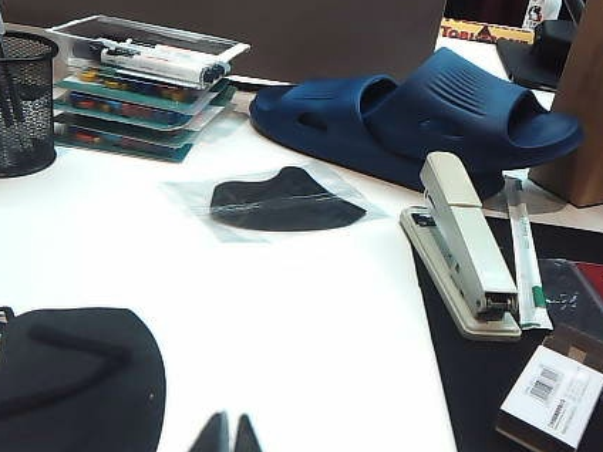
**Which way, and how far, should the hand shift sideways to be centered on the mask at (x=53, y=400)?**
left by 11 cm

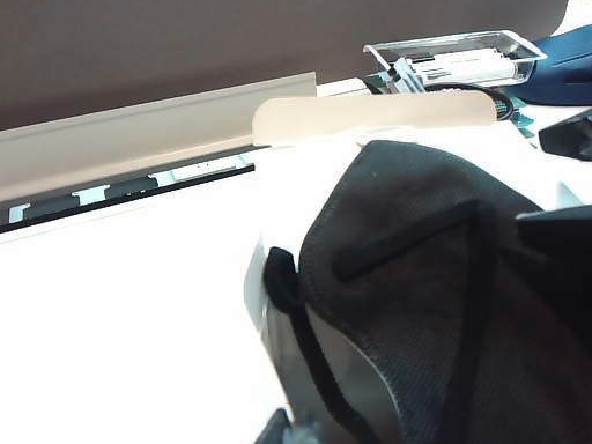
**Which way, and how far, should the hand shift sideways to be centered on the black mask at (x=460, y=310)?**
right by 4 cm

